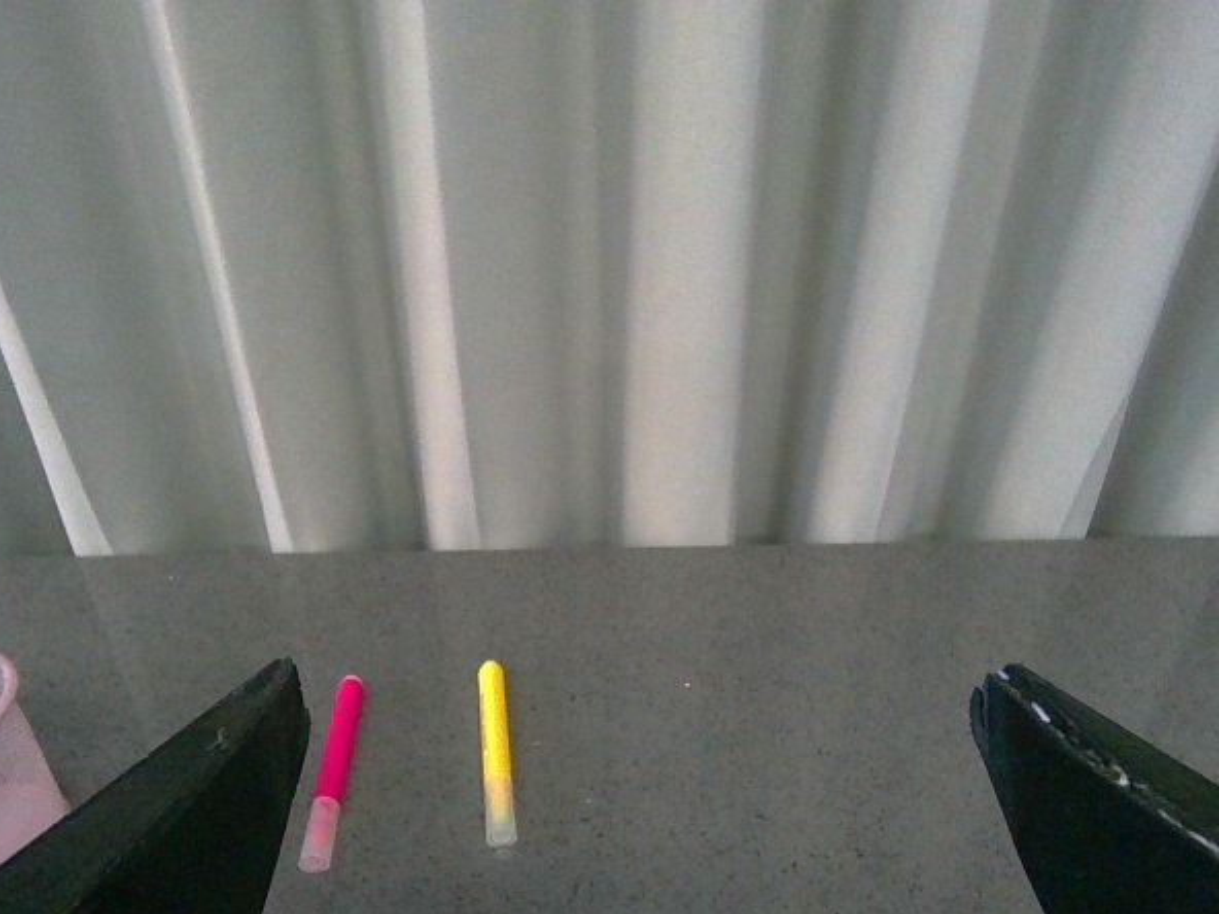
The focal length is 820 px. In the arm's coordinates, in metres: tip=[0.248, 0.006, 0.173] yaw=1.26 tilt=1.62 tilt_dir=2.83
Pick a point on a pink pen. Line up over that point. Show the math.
Pink pen: at (320, 838)
Where the gripper would land: below the picture
Gap right in the picture ≈ -0.137 m
Gap up in the picture ≈ 0.212 m
Picture right, in the arm's axes = (cos(yaw), sin(yaw)) = (cos(1.26), sin(1.26)) = (0.306, 0.952)
Picture up, in the arm's axes = (-sin(yaw), cos(yaw)) = (-0.952, 0.306)
Move = gap right * picture right + gap up * picture up = -0.137 * (0.306, 0.952) + 0.212 * (-0.952, 0.306) = (-0.244, -0.066) m
Goal = tip + move = (0.248, 0.006) + (-0.244, -0.066) = (0.004, -0.060) m
Length of the move = sqrt((-0.244)^2 + (-0.066)^2) = 0.253 m
Lined up to begin with (within 0.02 m)? 0.253 >= 0.02, so no
